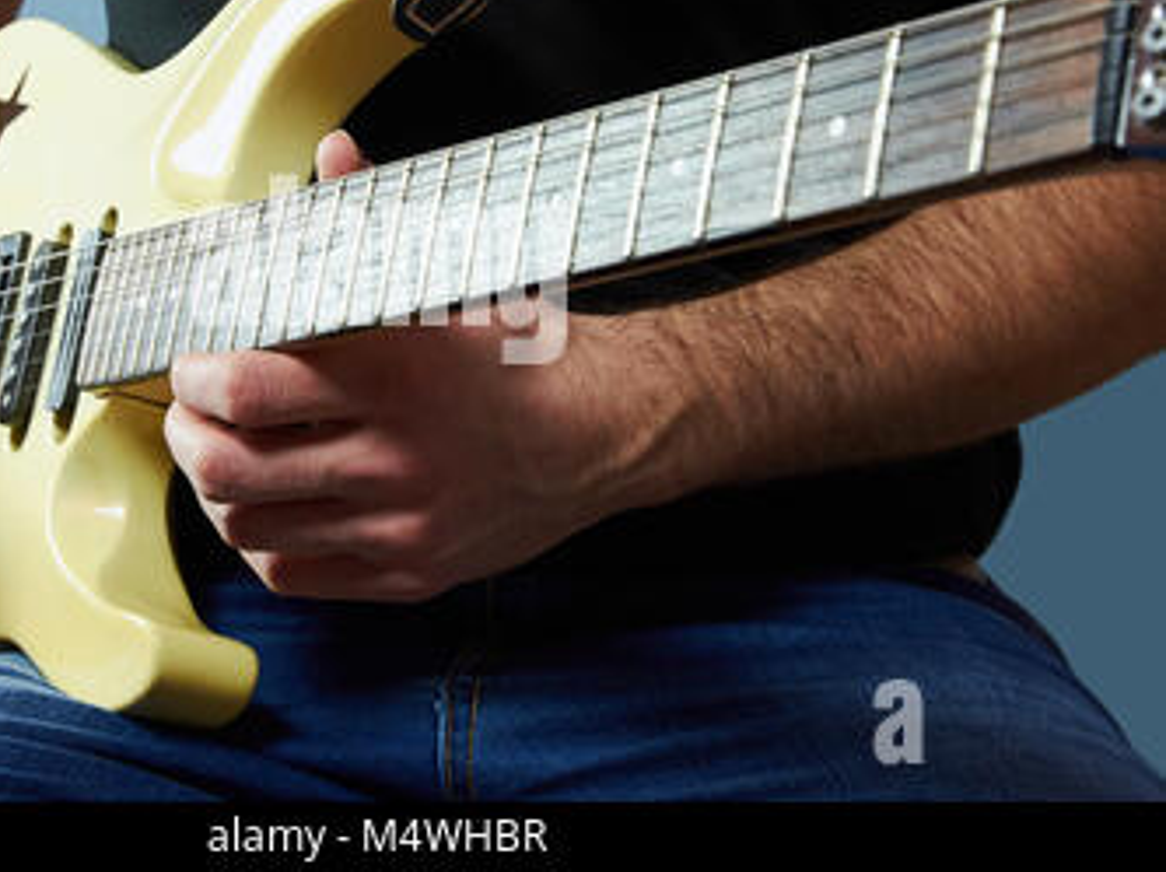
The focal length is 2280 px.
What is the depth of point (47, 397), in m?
0.940
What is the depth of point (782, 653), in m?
0.836
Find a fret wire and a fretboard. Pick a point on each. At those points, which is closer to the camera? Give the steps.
Fret wire: at (989, 85), depth ≈ 60.7 cm
Fretboard: at (618, 180), depth ≈ 69.0 cm
Depths: 60.7 < 69.0
Closer: fret wire
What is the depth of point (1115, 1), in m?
0.586
